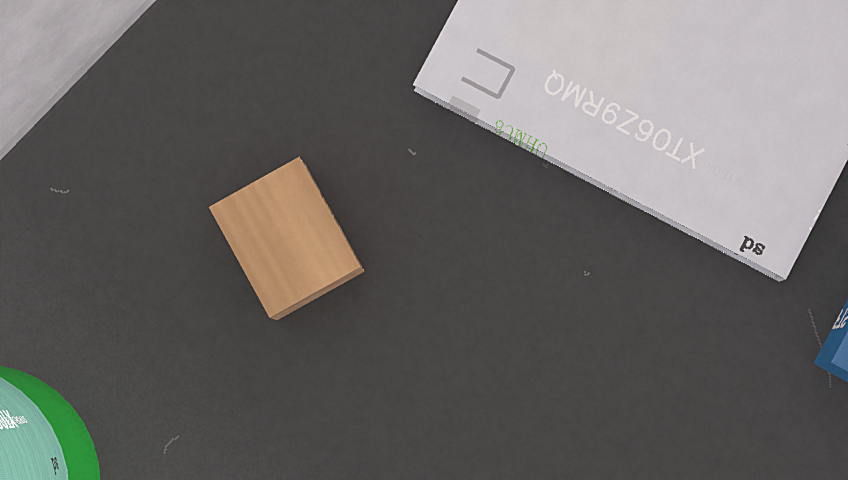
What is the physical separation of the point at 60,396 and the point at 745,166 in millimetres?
222

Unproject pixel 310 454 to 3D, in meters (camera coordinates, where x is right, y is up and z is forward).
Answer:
(-0.035, -0.066, 0.500)

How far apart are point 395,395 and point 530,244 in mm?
63

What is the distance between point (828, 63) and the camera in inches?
19.49

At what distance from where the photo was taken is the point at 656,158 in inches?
19.44

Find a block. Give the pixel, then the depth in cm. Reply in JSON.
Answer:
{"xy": [286, 239], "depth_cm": 48.6}

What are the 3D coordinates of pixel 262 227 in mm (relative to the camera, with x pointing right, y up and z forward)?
(-49, 4, 487)

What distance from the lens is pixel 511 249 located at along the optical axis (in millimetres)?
504

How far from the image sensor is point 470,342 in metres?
0.502

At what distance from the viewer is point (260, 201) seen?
487 mm

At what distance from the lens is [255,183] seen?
48.8 cm

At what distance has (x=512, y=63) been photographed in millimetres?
497

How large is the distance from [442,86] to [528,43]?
3.0 cm

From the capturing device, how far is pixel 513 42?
49.8cm

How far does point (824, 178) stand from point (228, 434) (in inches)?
7.83
